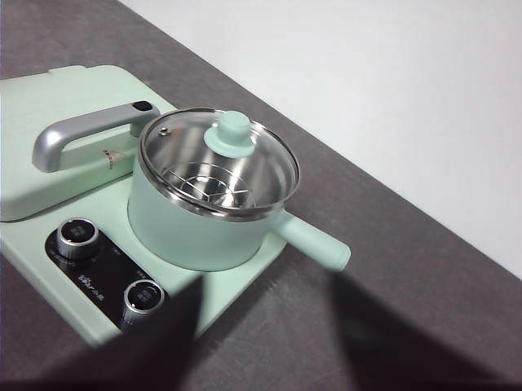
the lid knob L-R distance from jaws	38 millimetres left
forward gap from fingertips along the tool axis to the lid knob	231 millimetres
